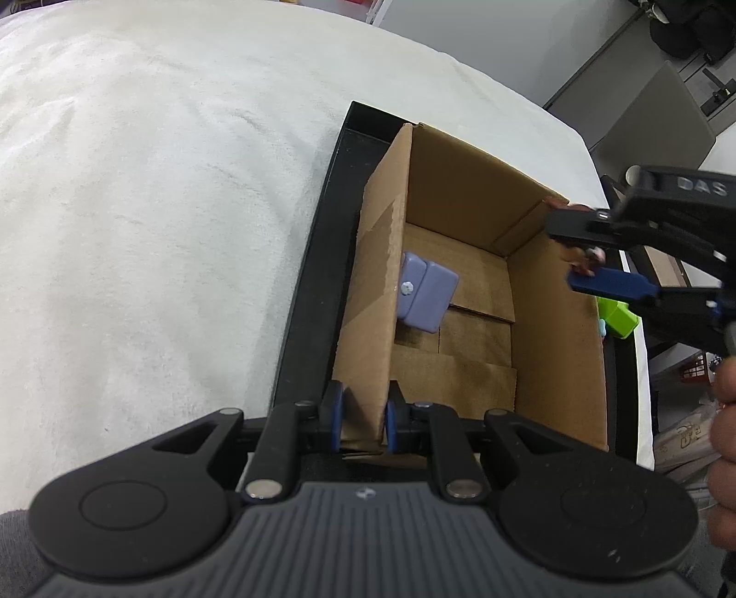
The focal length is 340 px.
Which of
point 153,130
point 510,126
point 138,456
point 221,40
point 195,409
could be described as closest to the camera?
point 138,456

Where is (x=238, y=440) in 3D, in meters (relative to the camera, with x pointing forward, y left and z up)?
(0.084, 0.034, -0.036)

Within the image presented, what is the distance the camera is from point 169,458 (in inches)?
2.43

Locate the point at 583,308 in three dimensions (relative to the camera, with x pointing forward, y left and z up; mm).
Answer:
(190, -141, 0)

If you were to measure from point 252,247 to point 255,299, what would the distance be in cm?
3.7

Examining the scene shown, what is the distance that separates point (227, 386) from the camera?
17.9cm

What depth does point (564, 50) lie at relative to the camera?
0.936 m

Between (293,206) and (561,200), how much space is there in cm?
19.7

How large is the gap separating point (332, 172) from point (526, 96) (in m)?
1.483

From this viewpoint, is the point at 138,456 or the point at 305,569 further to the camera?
the point at 138,456

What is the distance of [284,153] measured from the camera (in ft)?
0.831

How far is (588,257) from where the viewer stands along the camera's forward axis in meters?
0.148

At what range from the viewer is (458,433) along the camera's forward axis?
0.080m

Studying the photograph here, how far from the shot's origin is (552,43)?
36.55 inches

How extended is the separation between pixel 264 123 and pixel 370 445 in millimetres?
270

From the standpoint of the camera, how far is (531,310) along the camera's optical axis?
0.239 m

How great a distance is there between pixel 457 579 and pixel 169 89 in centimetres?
38.1

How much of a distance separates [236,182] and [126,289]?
0.109m

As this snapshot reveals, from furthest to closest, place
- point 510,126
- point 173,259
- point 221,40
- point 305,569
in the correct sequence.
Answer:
1. point 510,126
2. point 221,40
3. point 173,259
4. point 305,569

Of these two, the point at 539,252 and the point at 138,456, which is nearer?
the point at 138,456

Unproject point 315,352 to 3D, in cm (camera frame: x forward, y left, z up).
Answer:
(20.4, 3.0, -2.6)

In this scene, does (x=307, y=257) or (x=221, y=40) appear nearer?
(x=307, y=257)

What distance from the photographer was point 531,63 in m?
1.051
